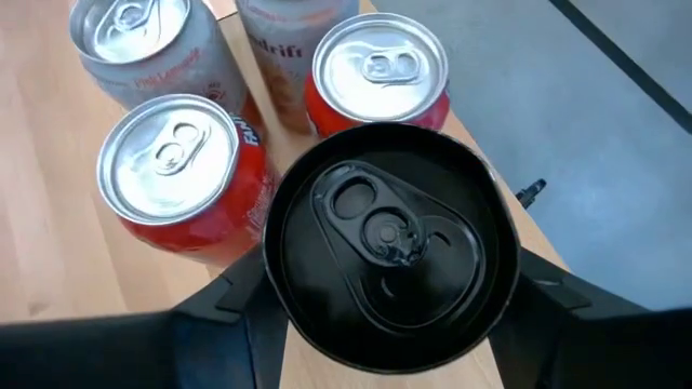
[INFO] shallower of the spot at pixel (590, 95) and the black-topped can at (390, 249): the black-topped can at (390, 249)
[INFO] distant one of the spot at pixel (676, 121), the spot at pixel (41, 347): the spot at pixel (676, 121)
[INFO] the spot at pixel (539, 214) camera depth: 50 inches
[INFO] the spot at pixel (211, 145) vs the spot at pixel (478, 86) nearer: the spot at pixel (211, 145)
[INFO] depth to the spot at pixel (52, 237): 16 inches
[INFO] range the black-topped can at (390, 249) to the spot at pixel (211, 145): 3 inches
